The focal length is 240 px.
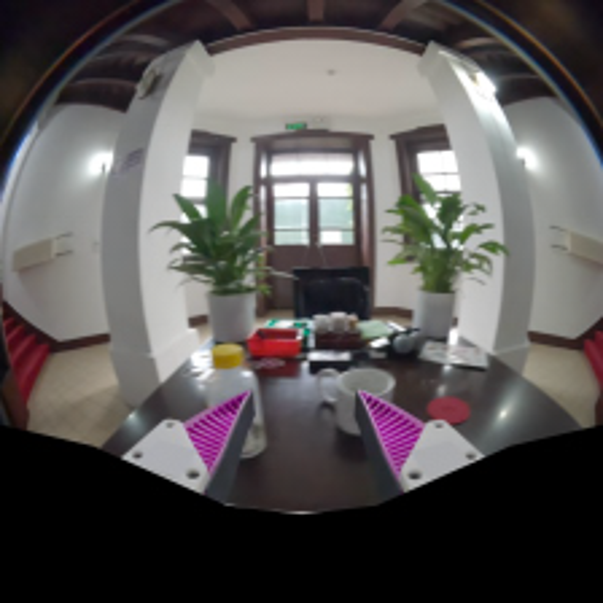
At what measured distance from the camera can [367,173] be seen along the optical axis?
3.221 meters

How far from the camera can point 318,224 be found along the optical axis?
3768 mm

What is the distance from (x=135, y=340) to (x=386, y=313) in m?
3.418

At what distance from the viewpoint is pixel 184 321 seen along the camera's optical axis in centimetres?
159.4

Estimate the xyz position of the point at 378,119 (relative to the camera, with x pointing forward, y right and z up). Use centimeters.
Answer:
(287.9, 126.5, 301.4)

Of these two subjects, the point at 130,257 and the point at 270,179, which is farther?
the point at 270,179

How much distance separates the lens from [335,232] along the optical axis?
3.781 metres

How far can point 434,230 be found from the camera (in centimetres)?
65.8

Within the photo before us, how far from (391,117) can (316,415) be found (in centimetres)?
411.8

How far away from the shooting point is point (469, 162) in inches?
38.71

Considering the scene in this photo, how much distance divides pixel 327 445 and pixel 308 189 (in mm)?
3920

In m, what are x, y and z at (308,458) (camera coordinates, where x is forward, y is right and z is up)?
(0.283, 0.009, -0.228)

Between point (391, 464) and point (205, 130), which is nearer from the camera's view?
point (391, 464)

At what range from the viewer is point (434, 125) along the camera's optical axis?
7.727ft

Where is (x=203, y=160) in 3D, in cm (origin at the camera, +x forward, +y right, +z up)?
(314.0, -164.2, 233.4)

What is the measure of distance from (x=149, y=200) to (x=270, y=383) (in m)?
1.281

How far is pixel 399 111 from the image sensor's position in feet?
7.896

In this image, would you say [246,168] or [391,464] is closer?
[391,464]

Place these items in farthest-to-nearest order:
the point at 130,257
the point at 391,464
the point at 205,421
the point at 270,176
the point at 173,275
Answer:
the point at 270,176
the point at 173,275
the point at 130,257
the point at 205,421
the point at 391,464

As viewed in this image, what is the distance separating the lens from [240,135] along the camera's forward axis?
3131 mm

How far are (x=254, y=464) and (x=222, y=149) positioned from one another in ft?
13.594

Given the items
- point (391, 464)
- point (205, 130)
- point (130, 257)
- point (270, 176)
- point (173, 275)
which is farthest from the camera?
point (270, 176)

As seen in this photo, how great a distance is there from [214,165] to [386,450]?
4.211 metres
